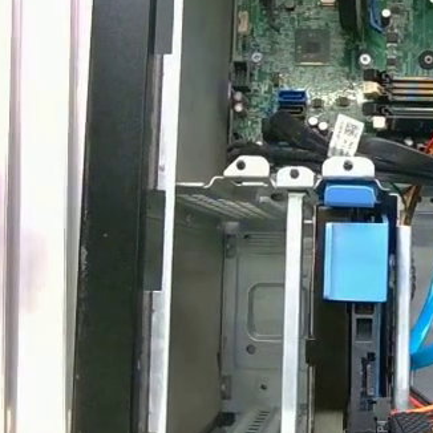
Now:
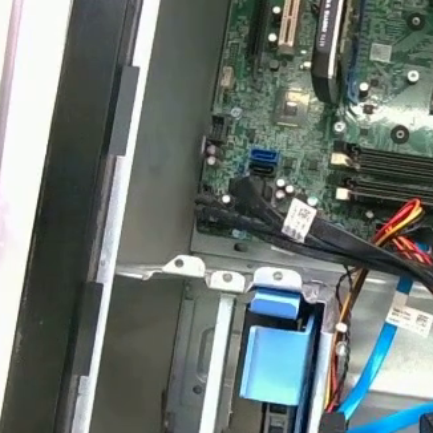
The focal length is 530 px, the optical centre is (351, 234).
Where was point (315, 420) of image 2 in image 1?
[404, 321]
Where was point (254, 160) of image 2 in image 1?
[282, 102]
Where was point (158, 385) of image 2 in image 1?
[213, 344]
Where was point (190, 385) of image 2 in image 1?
[243, 345]
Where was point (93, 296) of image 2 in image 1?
[157, 205]
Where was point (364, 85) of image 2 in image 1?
[386, 12]
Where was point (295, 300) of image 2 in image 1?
[370, 188]
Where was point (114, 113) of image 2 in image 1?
[156, 9]
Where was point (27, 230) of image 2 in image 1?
[55, 209]
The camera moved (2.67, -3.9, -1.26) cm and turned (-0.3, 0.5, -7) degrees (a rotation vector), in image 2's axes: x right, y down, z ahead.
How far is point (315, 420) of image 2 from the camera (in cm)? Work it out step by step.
Same point in image 1: (404, 321)
Lens distortion: small
With the camera's turn undone = (404, 321) rotated by (0.3, -0.5, 7) degrees = (388, 324)
Parallax in y = 324 - 420 = -96 px
Pixels from centre = 324 - 234 = 90 px
Depth = (focal length × move down - pixels from centre × move ahead) / parallax = (530 × (-3.9) - 90 × (-1.26)) / (-96) = (-2067 - (-113.4)) / (-96) = -1953.6 / (-96) = 20.3 cm
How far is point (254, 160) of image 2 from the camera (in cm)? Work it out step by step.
Same point in image 1: (282, 102)
Lens distortion: small
With the camera's turn undone = (282, 102) rotated by (0.3, -0.5, 7) degrees = (294, 91)
Parallax in y = 91 - 160 = -69 px
Pixels from centre = 91 - 234 = -143 px
Depth = (focal length × move down - pixels from centre × move ahead) / parallax = (530 × (-3.9) - (-143) × (-1.26)) / (-69) = (-2067 - 180.18) / (-69) = -2247.18 / (-69) = 32.6 cm
